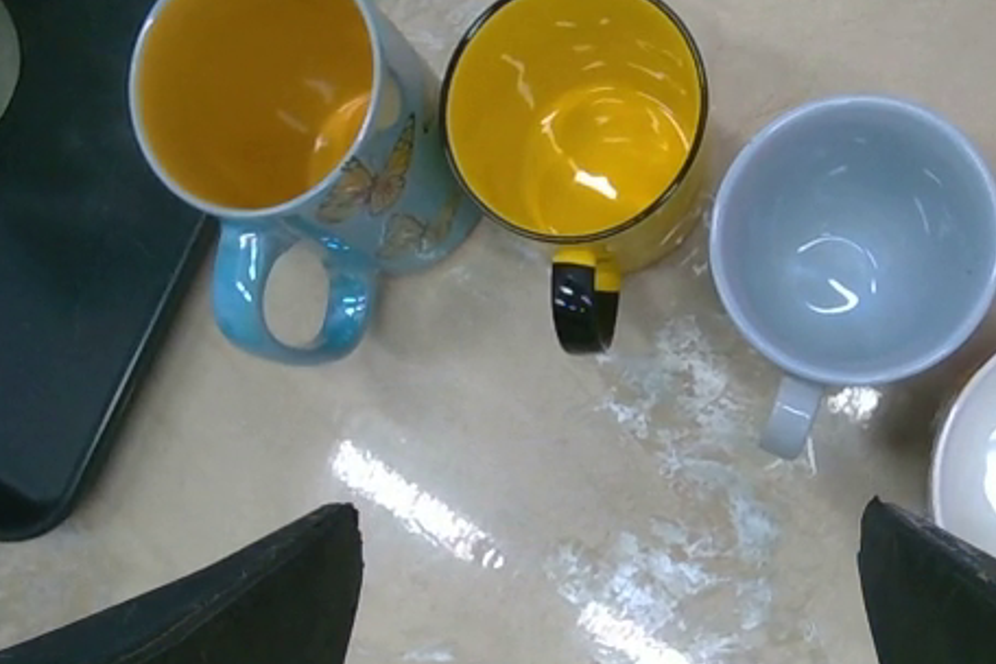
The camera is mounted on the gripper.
**Question:** If this photo were printed on clear film and viewed from the back, would the yellow mug at (577, 92) be on the left or right of the blue mug at (285, 108)?
**Answer:** left

**Question:** If the arm must approach the yellow mug at (577, 92) from the side without crossing over the blue mug at (285, 108) in the image, should it come from the left or right?
**Answer:** right

